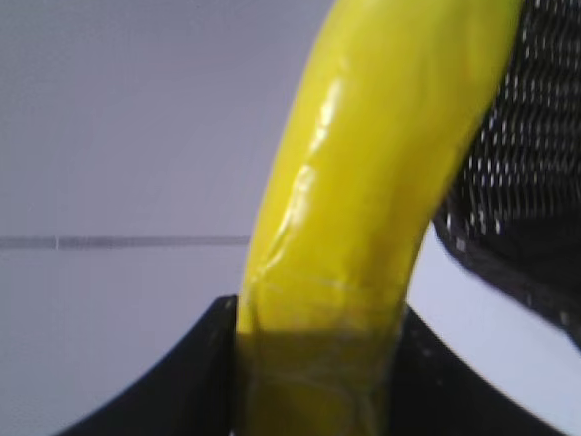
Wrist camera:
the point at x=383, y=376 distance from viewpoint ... 9.9 centimeters.
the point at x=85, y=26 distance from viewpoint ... 44.6 centimeters.
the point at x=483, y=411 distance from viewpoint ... 7.3 centimeters.
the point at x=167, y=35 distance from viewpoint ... 47.3 centimeters.
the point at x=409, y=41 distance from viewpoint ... 8.7 centimeters.
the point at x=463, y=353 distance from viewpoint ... 33.5 centimeters.
